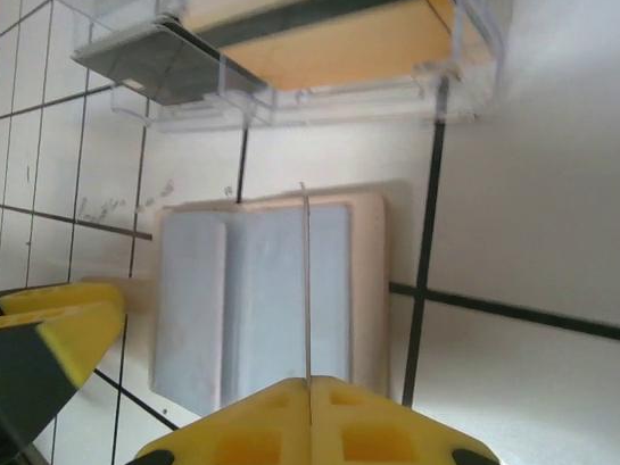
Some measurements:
Q1. From where the camera stands, is the spot located at [306, 289] or the spot at pixel [254, 102] closer?
A1. The spot located at [306, 289], I think.

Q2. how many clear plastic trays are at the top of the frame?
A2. There are two clear plastic trays.

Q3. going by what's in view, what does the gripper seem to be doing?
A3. handling a thin flat item

Q4. Camera-to-holder located at [267, 300] range? Roughly is fine.
A4. It's 187 millimeters away.

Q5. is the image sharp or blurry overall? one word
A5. Blurry

